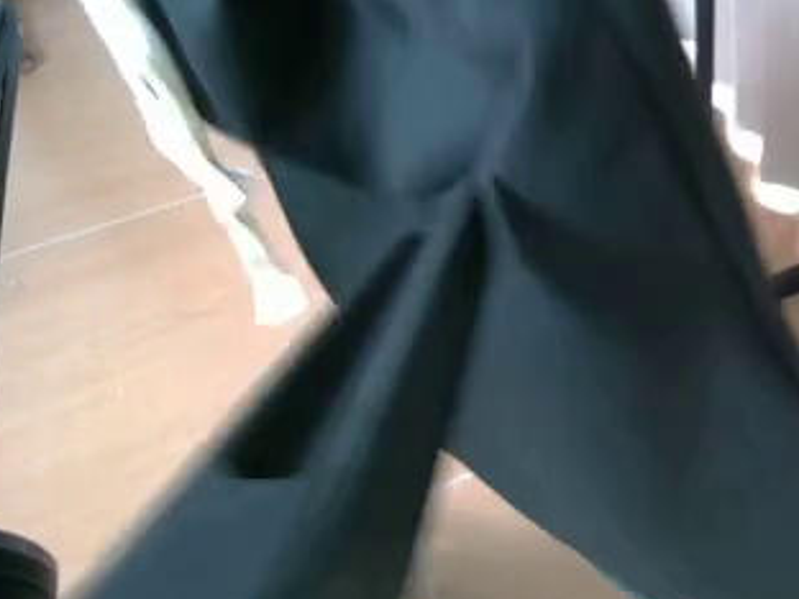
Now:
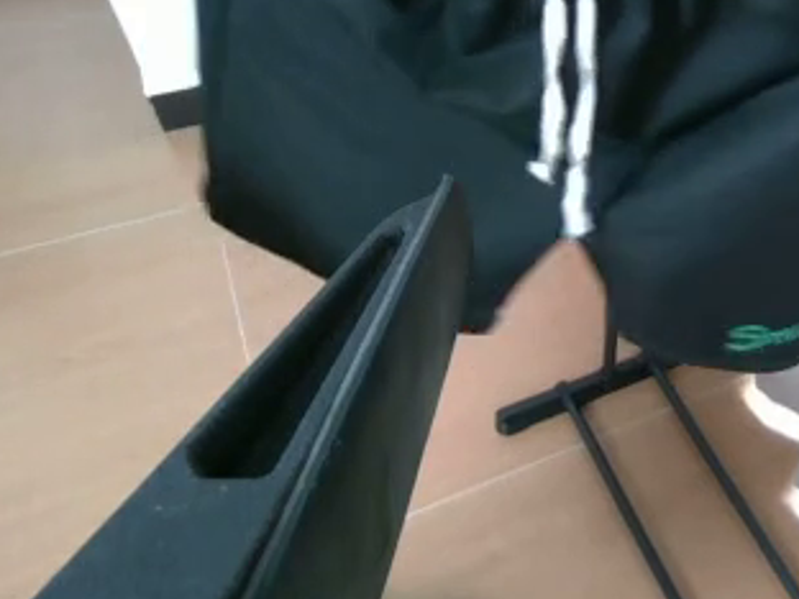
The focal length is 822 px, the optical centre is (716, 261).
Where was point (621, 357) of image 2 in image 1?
hidden
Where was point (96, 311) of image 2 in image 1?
[215, 266]
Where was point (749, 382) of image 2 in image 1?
out of view
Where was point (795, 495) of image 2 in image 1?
out of view
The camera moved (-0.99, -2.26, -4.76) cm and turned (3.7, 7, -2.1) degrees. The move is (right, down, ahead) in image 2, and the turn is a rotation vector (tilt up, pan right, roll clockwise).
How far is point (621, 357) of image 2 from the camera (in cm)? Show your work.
Same point in image 1: hidden, so can't triangulate
Depth by eye ≈ 152.8 cm
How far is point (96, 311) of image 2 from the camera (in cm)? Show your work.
Same point in image 1: (215, 266)
Lens distortion: too large to triangulate
Depth by eye ≈ 141.0 cm
